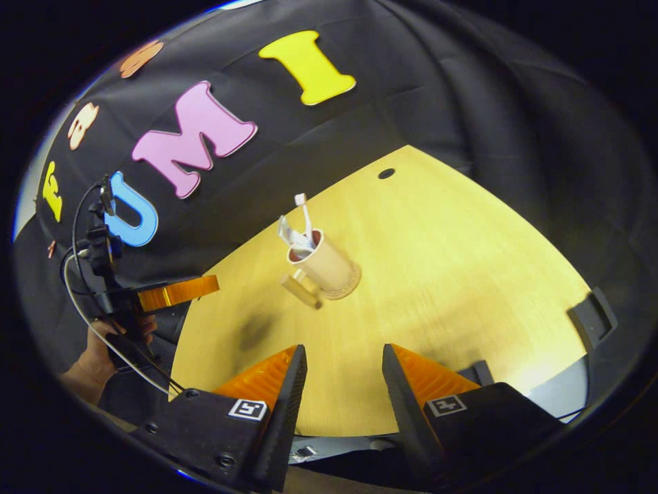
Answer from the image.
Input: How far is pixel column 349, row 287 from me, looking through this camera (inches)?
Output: about 13.7 in
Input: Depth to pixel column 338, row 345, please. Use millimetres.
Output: about 285 mm
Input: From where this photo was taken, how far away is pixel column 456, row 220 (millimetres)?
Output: about 311 mm
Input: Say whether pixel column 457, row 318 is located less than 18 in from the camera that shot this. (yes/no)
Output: yes
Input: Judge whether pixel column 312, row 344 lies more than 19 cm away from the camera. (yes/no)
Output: yes
